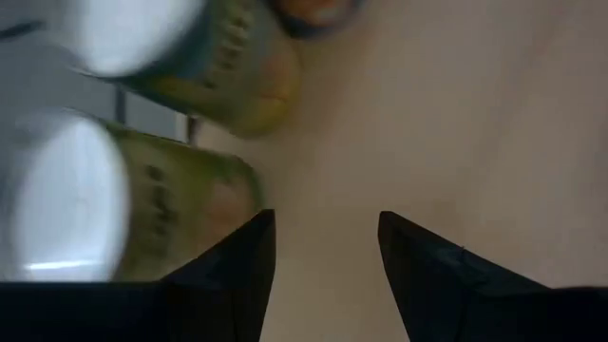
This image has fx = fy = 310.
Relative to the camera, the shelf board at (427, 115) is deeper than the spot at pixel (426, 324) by 7.6 cm.
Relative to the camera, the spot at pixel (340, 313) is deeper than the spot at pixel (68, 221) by 6.5 cm.
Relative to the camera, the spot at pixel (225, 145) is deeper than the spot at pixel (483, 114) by 3.8 cm.
